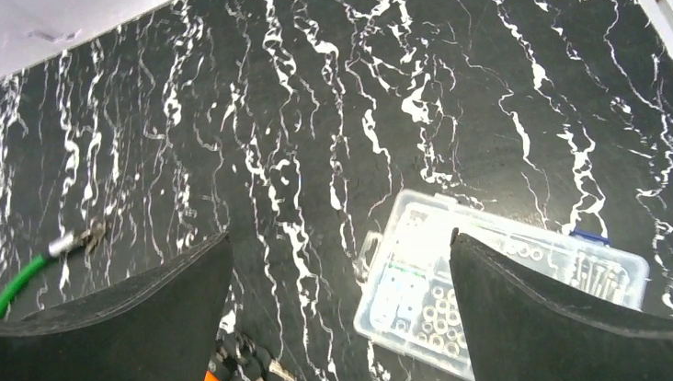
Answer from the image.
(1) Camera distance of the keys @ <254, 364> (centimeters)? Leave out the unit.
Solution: 40.7
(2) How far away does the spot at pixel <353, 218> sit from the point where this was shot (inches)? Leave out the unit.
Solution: 16.3
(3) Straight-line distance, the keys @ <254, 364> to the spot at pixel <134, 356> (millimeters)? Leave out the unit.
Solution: 360
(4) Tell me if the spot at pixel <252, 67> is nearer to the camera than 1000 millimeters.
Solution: Yes
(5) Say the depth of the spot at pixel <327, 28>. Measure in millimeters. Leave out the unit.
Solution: 487
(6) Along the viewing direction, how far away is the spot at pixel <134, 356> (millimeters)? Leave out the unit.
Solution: 80
